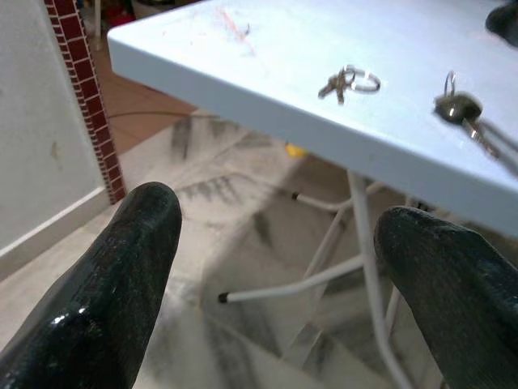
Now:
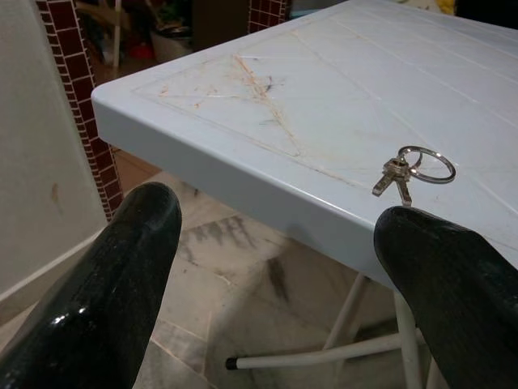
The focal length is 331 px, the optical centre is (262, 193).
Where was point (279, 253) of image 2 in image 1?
[264, 207]
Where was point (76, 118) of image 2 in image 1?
[72, 78]
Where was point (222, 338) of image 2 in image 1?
[214, 278]
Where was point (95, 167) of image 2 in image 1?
[91, 126]
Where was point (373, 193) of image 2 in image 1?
[318, 98]
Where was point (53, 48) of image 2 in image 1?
[49, 9]
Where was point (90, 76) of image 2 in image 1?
[83, 37]
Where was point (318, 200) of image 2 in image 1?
[281, 100]
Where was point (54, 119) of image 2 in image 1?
[51, 79]
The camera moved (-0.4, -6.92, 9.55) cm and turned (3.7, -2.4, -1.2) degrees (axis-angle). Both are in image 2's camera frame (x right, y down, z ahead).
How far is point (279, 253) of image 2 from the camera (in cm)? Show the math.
Match in image 1: (264, 207)
Lens distortion: small
Without the rotation = (264, 207) rotated by (-3.7, 2.4, 1.2) degrees = (277, 229)
Parallax in y = 229 - 253 = -24 px
Pixels from centre = 229 - 193 = 36 px
Depth = (focal length * move down - pixels from centre * move ahead) / parallax = (331 * (-6.92) - 36 * 9.55) / (-24) = (-2290.52 - 343.8) / (-24) = -2634.32 / (-24) = 109.8 cm
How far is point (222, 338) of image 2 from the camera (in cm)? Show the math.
Match in image 1: (214, 278)
Lens distortion: small
Without the rotation = (214, 278) rotated by (-3.7, 2.4, 1.2) degrees = (225, 300)
Parallax in y = 300 - 338 = -38 px
Pixels from centre = 300 - 193 = 107 px
Depth = (focal length * move down - pixels from centre * move ahead) / parallax = (331 * (-6.92) - 107 * 9.55) / (-38) = (-2290.52 - 1021.85) / (-38) = -3312.37 / (-38) = 87.2 cm
